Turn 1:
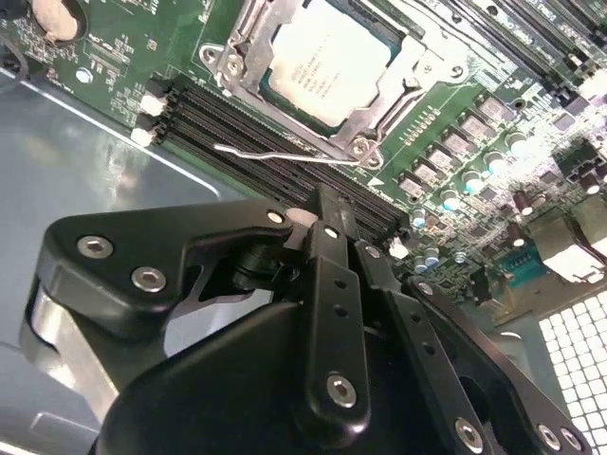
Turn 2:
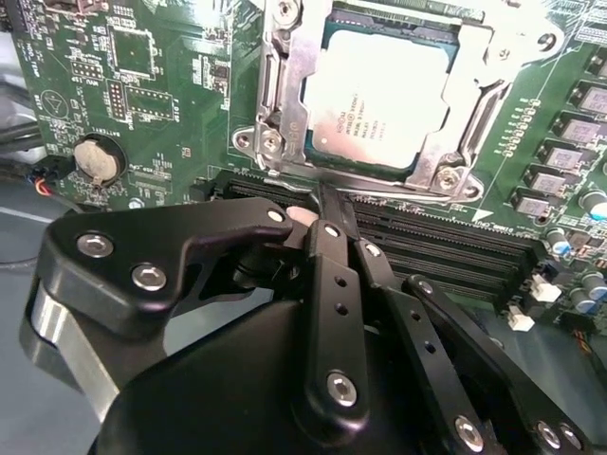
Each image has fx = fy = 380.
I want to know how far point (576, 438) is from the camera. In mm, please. approx. 80 millimeters
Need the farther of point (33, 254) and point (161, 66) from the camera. point (33, 254)
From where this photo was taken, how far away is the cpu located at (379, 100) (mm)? approx. 130 millimeters
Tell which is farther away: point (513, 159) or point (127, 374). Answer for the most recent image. point (513, 159)
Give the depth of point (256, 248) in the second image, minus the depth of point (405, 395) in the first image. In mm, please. 30 millimeters
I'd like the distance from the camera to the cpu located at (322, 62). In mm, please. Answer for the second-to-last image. approx. 161 millimeters
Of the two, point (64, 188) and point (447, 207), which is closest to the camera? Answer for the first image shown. point (64, 188)
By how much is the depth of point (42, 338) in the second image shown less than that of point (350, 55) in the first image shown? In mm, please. 83 millimeters
